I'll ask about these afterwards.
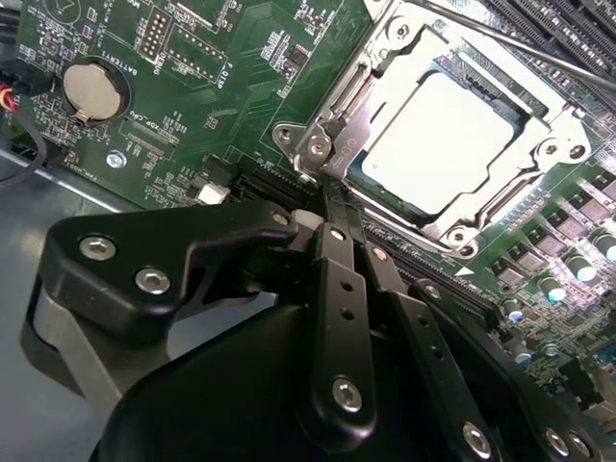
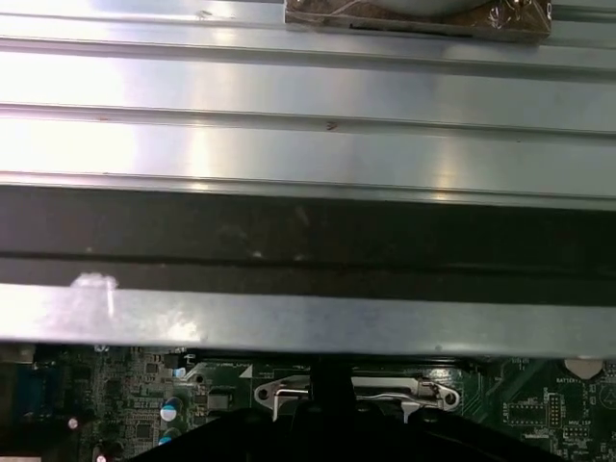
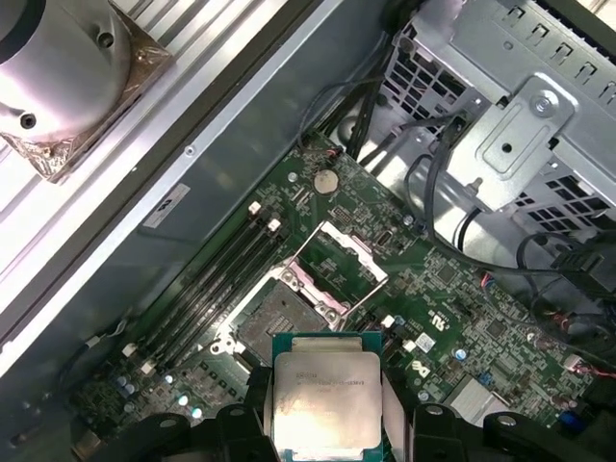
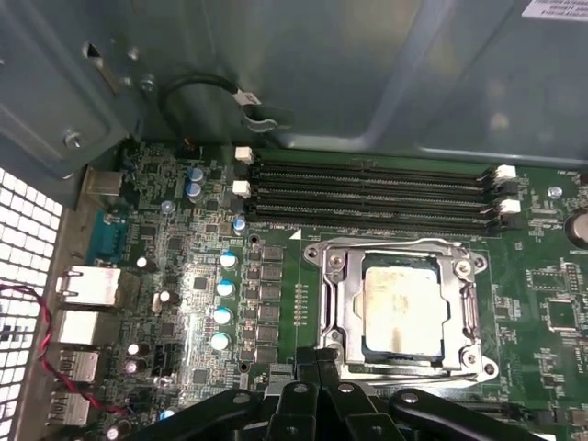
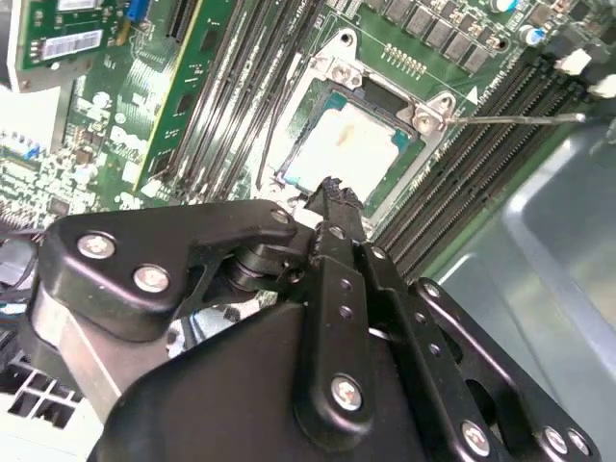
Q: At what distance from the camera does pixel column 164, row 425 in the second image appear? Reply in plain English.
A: Somewhere near 7.3 inches.
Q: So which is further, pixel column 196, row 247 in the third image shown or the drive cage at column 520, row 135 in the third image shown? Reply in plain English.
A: It would be pixel column 196, row 247 in the third image shown.
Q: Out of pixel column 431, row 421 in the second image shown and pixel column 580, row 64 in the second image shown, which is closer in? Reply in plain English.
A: Pixel column 431, row 421 in the second image shown.
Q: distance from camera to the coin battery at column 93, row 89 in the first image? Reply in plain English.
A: I'd say 5.2 inches.
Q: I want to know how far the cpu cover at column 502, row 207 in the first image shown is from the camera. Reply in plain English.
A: The camera is 5.9 inches from the cpu cover at column 502, row 207 in the first image shown.
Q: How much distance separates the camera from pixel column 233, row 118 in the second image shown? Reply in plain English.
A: The camera is 8.9 inches from pixel column 233, row 118 in the second image shown.
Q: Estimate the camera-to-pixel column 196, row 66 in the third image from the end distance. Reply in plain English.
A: Close to 13.8 inches.
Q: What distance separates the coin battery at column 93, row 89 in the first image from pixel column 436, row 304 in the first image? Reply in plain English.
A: The distance is about 5.3 inches.
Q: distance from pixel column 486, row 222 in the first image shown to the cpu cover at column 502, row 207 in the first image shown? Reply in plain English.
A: Close to 0.3 inches.
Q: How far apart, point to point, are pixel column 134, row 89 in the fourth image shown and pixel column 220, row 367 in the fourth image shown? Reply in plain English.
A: I'd say 5.4 inches.
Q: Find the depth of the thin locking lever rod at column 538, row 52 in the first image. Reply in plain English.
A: About 4.8 inches from the camera.
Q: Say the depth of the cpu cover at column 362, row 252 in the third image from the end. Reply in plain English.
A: Its depth is about 12.2 inches.
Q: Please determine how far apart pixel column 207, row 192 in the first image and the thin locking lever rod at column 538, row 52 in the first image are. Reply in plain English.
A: Estimated: 4.7 inches.
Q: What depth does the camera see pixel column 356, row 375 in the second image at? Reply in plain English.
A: Its depth is about 7.5 inches.
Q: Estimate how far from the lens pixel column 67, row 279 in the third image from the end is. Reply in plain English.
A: Close to 6.5 inches.
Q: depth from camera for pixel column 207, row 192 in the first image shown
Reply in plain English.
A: Somewhere near 5.5 inches.
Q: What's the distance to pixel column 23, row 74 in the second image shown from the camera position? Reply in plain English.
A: Somewhere near 8.7 inches.
